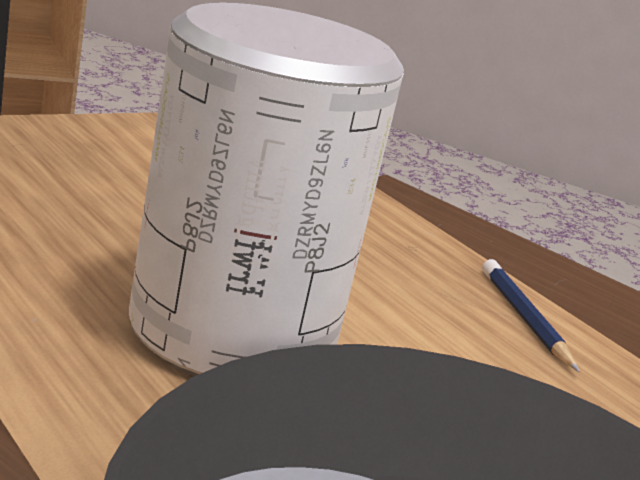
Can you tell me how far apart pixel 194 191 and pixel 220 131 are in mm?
22

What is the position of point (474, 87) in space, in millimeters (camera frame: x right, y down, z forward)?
(558, -551, 3684)

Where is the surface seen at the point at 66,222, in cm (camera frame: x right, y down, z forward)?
(-10.4, -0.7, 41.7)

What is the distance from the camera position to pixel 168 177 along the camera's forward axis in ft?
1.03

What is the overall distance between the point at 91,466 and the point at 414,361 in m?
0.10

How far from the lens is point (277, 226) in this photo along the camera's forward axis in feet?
1.00

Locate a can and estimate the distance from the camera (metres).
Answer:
(258,182), 0.299 metres

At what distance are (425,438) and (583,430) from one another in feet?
0.16

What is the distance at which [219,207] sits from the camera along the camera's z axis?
30.5 cm

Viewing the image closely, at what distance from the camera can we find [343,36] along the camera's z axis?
1.078ft

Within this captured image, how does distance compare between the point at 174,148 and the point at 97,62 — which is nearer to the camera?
the point at 174,148

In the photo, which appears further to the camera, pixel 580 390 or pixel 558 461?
pixel 580 390

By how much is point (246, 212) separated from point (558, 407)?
4.51 inches

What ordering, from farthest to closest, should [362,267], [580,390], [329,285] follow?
[362,267] → [580,390] → [329,285]

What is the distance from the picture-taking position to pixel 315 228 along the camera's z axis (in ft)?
1.02

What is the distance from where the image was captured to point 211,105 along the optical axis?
0.969ft

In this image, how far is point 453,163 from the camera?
3.60m

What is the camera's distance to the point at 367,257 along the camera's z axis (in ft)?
1.47
